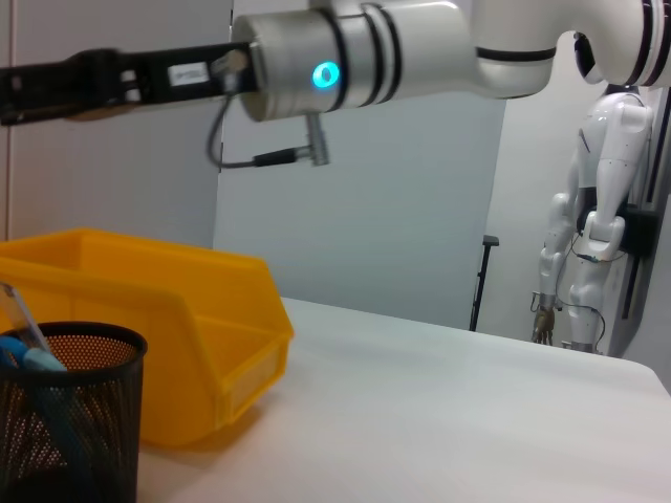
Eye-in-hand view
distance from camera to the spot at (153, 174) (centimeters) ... 75.7
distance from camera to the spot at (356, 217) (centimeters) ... 93.0
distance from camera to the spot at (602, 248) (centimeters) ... 177.0
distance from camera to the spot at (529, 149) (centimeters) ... 257.3
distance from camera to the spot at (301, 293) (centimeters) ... 95.8
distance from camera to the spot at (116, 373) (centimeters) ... 33.2
